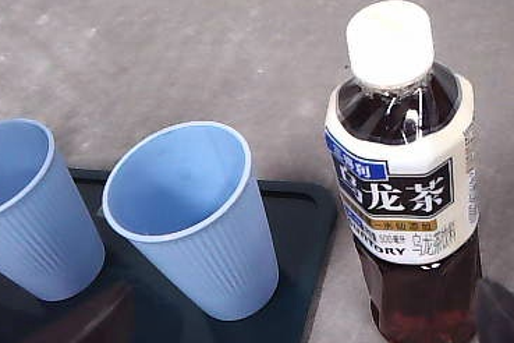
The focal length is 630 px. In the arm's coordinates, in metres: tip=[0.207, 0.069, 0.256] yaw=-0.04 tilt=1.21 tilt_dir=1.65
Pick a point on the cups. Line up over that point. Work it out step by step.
Cups: pixel (6, 211)
Going straight down, the gripper lands: below the image
Gap right in the image ≈ -0.200 m
Gap up in the image ≈ 0.160 m
Image right, in the arm's axes = (cos(yaw), sin(yaw)) = (cos(-0.04), sin(-0.04)) = (0.999, -0.040)
Image up, in the arm's axes = (-sin(yaw), cos(yaw)) = (0.040, 0.999)
Move = gap right × image right + gap up × image up = -0.200 × (0.999, -0.040) + 0.160 × (0.040, 0.999) = (-0.193, 0.168) m
New position = tip + move = (0.207, 0.069) + (-0.193, 0.168) = (0.014, 0.237) m
Distance to move = √((-0.193)² + 0.168²) = 0.256 m
Lined up before the move (within 0.02 m)? 0.256 ≥ 0.02, so no
